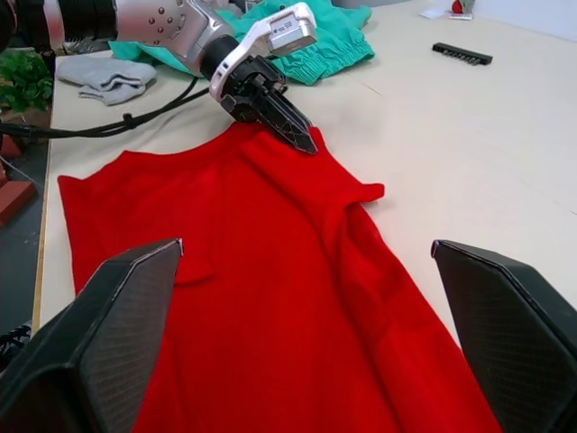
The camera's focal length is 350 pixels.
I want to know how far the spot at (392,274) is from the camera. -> Roughly 23.1 cm.
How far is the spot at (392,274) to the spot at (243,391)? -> Roughly 11.6 cm.
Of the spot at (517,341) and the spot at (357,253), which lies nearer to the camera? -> The spot at (517,341) is closer.
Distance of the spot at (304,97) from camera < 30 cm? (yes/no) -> No.
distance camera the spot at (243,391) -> Estimated at 18.5 cm.
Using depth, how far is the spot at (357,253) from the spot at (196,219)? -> It comes to 12.7 cm.
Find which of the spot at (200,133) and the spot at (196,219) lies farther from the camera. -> The spot at (200,133), I'd say.
